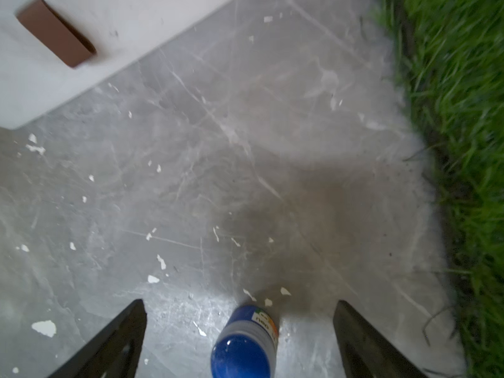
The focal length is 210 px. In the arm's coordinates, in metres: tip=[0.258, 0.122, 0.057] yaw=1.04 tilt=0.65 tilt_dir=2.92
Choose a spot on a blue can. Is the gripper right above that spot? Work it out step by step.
Blue can: pixel (243, 356)
Spot straight below the gripper: (252, 282)
Gap right in the picture ≈ 0.000 m
Gap up in the picture ≈ -0.026 m
Picture right, in the arm's axes = (cos(yaw), sin(yaw)) = (cos(1.04), sin(1.04)) = (0.506, 0.862)
Picture up, in the arm's axes = (-sin(yaw), cos(yaw)) = (-0.862, 0.506)
Move = gap right * picture right + gap up * picture up = 0.000 * (0.506, 0.862) + (-0.026) * (-0.862, 0.506) = (0.022, -0.013) m
Target = tip + move = (0.258, 0.122) + (0.022, -0.013) = (0.280, 0.109) m
Distance to move = sqrt(0.022^2 + (-0.013)^2) = 0.026 m
Lined up (within 0.02 m)? 0.026 >= 0.02, so no
